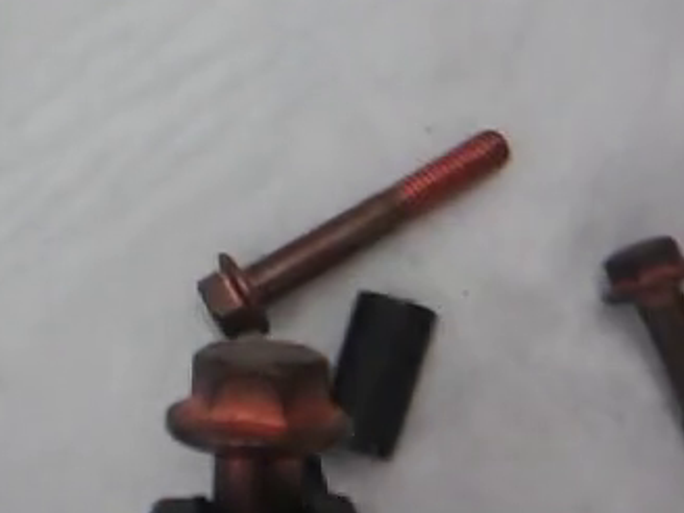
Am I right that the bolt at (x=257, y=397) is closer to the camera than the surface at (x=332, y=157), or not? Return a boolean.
True
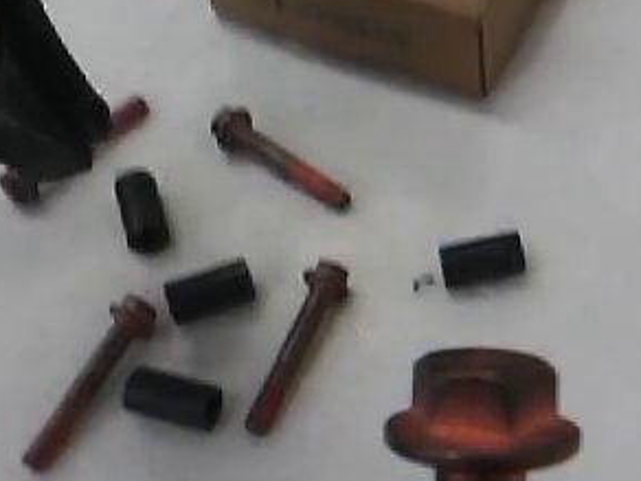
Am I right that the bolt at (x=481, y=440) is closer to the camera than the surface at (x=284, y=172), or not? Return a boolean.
True
